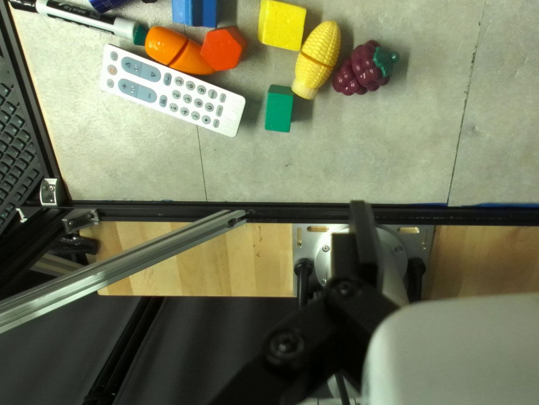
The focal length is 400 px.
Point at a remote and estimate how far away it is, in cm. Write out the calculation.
Location: (142, 80)
Edges: (102, 65), (241, 117)
Size in pixels = √((241 - 102)² + (117 - 65)²) = 148 px
Real size ≈ 14.9 cm
Depth = focal length · real size / size in pixels = 400 · 14.9 / 148 = 40.3 cm
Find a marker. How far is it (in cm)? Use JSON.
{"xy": [117, 26], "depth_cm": 39.6}
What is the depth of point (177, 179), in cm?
49.6
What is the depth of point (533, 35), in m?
0.416
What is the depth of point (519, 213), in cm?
50.8
